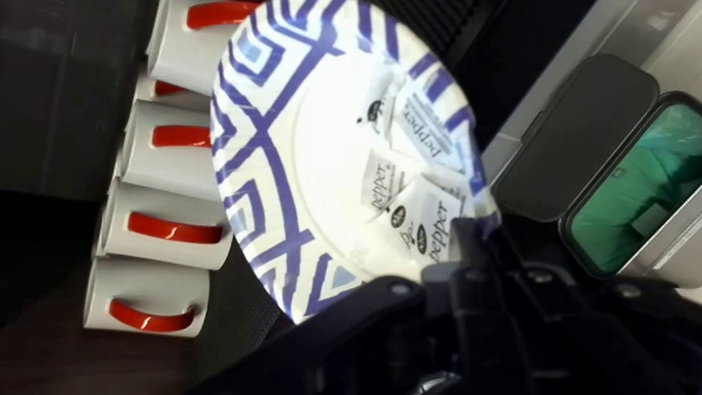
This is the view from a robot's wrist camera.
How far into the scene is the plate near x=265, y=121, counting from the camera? The plate near x=265, y=121 sits about 21.9 cm away.
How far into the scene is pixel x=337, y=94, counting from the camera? Pixel x=337, y=94 sits about 19.9 cm away.
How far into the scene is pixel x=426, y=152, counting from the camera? Pixel x=426, y=152 sits about 17.7 cm away.
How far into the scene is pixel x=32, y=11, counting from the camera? Pixel x=32, y=11 sits about 52.8 cm away.
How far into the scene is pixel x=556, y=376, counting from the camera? Pixel x=556, y=376 sits about 9.6 cm away.
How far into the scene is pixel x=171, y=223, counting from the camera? Pixel x=171, y=223 sits about 51.0 cm away.
